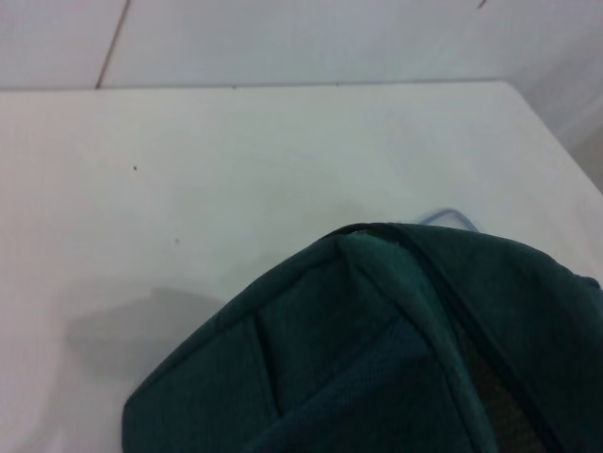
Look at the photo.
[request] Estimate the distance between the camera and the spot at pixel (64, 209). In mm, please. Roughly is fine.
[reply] 338 mm.
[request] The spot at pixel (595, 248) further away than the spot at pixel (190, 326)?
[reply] Yes.
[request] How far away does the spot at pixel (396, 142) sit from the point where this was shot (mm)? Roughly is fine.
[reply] 576 mm.
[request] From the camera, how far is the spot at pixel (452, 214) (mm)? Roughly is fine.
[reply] 554 mm.
